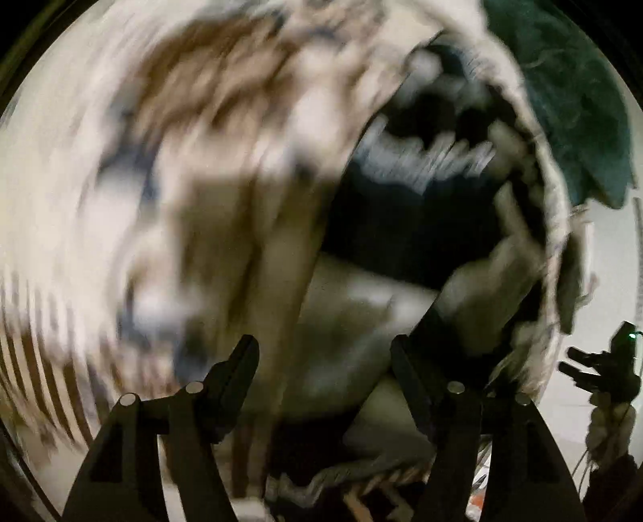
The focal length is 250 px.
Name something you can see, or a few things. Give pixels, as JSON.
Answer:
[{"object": "patterned brown-and-white bedcover", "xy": [141, 161]}]

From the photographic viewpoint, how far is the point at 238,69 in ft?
0.470

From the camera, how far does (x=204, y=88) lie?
5.54 inches
